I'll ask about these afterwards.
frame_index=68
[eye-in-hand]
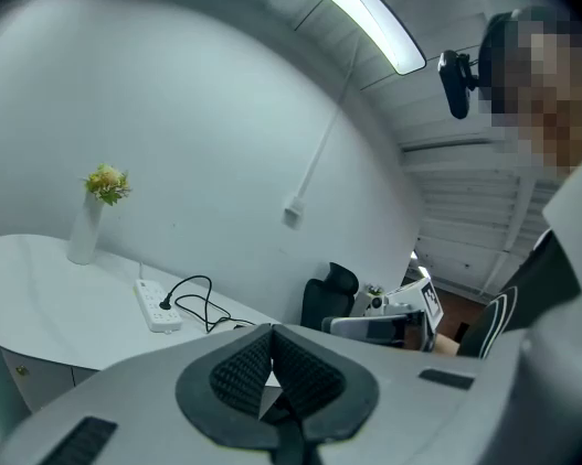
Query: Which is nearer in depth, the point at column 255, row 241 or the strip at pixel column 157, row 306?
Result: The strip at pixel column 157, row 306
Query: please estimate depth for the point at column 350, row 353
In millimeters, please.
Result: ~65mm
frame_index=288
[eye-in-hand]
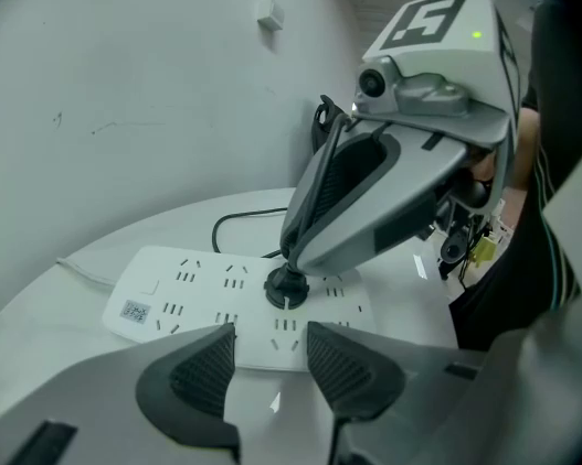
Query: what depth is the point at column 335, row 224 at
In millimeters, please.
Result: ~77mm
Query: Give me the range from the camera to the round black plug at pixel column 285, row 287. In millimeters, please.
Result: ~114mm
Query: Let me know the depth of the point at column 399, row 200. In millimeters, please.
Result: ~62mm
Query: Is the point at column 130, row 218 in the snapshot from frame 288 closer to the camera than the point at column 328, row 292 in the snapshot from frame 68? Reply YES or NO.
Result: YES
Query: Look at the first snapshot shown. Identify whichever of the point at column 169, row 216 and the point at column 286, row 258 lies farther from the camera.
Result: The point at column 286, row 258
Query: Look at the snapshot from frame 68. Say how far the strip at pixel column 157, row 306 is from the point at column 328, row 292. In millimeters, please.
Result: ~961mm
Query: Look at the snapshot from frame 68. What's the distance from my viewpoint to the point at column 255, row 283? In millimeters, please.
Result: ~903mm
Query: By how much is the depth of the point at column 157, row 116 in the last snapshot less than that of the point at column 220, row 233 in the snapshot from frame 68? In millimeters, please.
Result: 540mm
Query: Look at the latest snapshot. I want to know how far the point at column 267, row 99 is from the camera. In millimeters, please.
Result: ~504mm
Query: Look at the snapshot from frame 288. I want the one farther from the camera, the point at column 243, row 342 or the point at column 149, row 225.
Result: The point at column 149, row 225
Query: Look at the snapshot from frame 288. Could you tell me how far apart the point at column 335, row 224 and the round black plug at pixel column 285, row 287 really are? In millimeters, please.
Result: ~62mm
